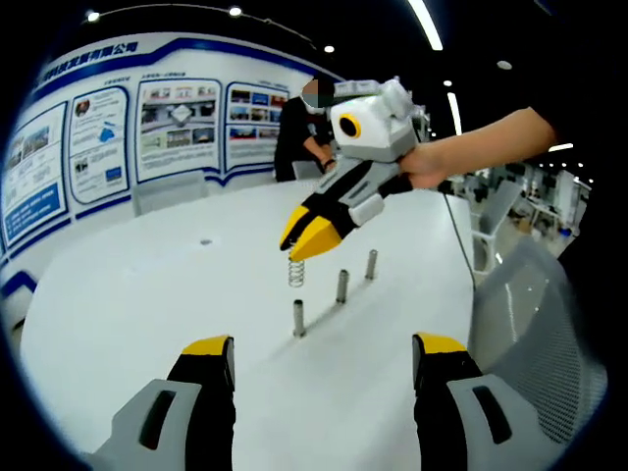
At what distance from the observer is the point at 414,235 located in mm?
592

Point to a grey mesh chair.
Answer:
(535, 325)

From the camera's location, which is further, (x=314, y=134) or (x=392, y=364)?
(x=314, y=134)

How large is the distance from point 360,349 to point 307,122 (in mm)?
1562

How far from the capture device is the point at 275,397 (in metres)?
0.171

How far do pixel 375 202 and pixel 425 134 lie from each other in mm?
3837

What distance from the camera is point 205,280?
0.351 m

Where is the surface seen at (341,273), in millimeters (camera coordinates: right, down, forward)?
(33, 48, 302)

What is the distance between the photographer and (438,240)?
22.25 inches

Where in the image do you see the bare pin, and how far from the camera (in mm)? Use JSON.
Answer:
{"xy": [299, 318], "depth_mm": 241}

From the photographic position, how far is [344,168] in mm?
222

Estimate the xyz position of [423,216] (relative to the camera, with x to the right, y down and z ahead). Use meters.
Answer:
(0.436, -0.101, 0.795)

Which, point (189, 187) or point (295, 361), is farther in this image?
point (189, 187)

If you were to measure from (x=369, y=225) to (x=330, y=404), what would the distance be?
1.835 ft

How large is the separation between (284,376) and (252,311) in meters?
0.122

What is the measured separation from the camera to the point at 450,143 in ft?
0.631

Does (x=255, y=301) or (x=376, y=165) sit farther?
(x=255, y=301)

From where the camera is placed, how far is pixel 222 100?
5.701ft

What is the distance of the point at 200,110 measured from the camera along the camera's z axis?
5.266ft
